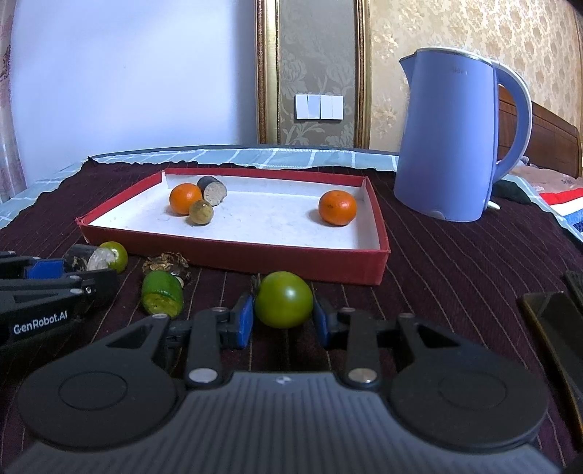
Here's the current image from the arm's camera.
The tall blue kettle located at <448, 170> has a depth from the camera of 29.7 centimeters.
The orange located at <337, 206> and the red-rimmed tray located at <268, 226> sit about 7.8 centimeters from each other.
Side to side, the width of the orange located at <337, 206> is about 4.2 centimeters.
